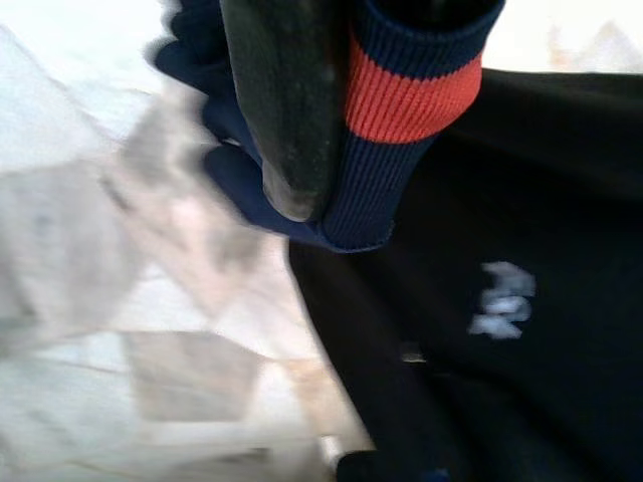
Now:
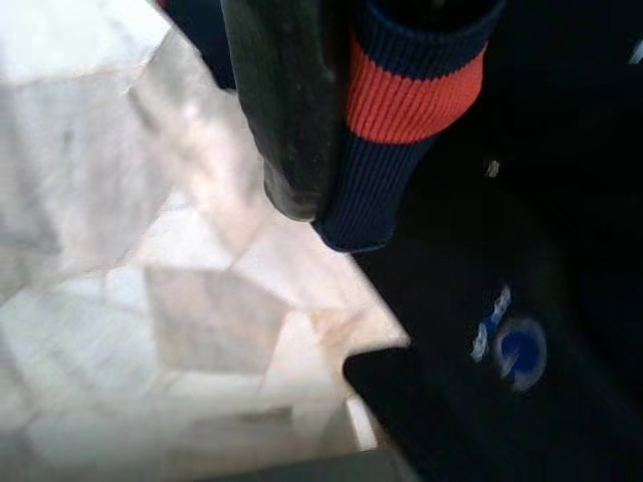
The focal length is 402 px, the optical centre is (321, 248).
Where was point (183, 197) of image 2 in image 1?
[158, 268]
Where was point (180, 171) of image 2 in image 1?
[155, 245]
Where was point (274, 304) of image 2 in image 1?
[250, 357]
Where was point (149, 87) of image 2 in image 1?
[122, 173]
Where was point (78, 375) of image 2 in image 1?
[59, 431]
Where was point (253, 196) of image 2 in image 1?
[227, 263]
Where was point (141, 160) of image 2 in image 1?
[116, 238]
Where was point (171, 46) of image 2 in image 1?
[143, 137]
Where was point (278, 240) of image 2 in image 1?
[252, 301]
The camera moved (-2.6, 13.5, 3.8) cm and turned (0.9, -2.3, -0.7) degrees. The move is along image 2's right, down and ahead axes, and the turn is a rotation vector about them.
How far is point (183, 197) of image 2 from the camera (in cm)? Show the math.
Match in image 1: (158, 268)
Lens distortion: small
With the camera's turn undone = (158, 268) rotated by (-0.9, 2.3, 0.7) degrees = (176, 272)
Shift in y = 272 − 197 = 75 px
Pixels from centre = 272 − 248 = 24 px
Depth = (focal length × move down − pixels from centre × move ahead) ÷ shift = (402 × 13.5 − 24 × 3.8) ÷ 75 = (5427 − 91.2) ÷ 75 = 5335.8 ÷ 75 = 71.1 cm
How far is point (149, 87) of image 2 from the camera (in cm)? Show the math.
Match in image 1: (122, 173)
Lens distortion: small
With the camera's turn undone = (122, 173) rotated by (-0.9, 2.3, 0.7) degrees = (143, 179)
Shift in y = 179 − 87 = 92 px
Pixels from centre = 179 − 248 = -69 px
Depth = (focal length × move down − pixels from centre × move ahead) ÷ shift = (402 × 13.5 − (-69) × 3.8) ÷ 92 = (5427 − (-262.2)) ÷ 92 = 5689.2 ÷ 92 = 61.8 cm
